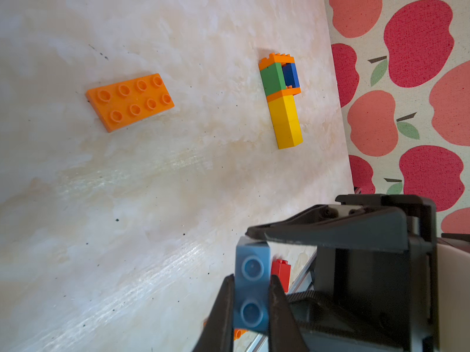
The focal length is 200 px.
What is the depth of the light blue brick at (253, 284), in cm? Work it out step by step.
Physical size: about 1.4 cm
Edge pixels: (235, 284), (269, 285)
Size in pixels = sqrt((269 - 235)^2 + (285 - 284)^2) = 34 px
Depth = focal length * physical size / size in pixels = 200 * 1.4 / 34 = 8.2 cm
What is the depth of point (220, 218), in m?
0.246
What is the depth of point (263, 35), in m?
0.337
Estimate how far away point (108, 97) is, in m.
0.160
